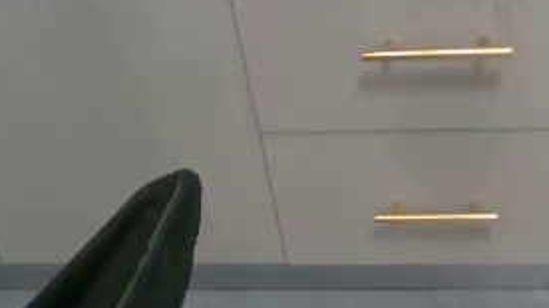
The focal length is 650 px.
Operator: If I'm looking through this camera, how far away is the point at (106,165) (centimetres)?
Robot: 91.7 cm
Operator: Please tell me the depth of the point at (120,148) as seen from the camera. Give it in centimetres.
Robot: 88.9 cm
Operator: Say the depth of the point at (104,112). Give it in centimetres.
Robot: 85.2 cm
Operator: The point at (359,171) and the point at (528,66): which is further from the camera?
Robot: the point at (359,171)
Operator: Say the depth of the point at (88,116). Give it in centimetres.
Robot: 86.2 cm
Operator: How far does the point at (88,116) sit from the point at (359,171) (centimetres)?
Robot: 34.0 cm
